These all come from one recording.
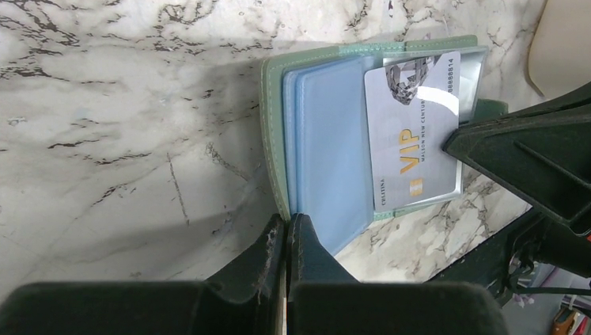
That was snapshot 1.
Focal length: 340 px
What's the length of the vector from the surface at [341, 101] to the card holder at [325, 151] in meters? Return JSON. {"value_m": 0.023}
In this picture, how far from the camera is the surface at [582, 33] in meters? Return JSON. {"value_m": 0.260}
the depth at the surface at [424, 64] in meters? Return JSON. {"value_m": 0.171}
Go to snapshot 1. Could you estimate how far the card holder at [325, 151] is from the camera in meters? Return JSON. {"value_m": 0.149}
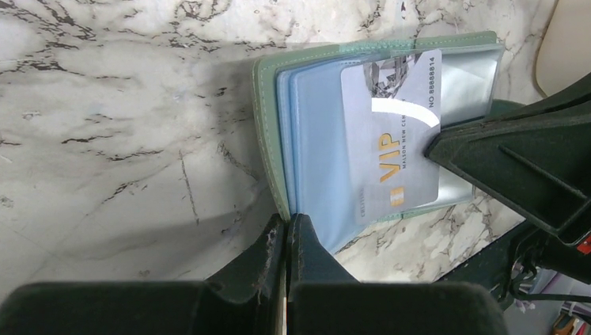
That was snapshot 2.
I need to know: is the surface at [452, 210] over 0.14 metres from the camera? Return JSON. {"value": true}
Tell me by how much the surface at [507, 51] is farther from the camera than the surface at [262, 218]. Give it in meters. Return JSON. {"value_m": 0.095}
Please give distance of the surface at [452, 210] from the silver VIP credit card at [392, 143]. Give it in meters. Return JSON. {"value_m": 0.136}
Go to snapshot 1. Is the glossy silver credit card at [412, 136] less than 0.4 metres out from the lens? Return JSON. {"value": true}
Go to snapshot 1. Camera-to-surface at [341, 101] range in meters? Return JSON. {"value_m": 0.150}
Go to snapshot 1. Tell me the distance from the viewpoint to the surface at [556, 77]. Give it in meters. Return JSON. {"value_m": 0.279}
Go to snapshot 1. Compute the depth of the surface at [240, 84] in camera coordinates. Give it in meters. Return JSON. {"value_m": 0.141}
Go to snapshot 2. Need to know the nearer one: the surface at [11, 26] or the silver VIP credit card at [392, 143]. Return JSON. {"value": "surface at [11, 26]"}
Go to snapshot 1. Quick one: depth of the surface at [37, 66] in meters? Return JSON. {"value_m": 0.102}
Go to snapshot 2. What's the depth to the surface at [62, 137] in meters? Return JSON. {"value_m": 0.107}
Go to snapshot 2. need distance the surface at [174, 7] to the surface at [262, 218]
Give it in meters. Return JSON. {"value_m": 0.092}
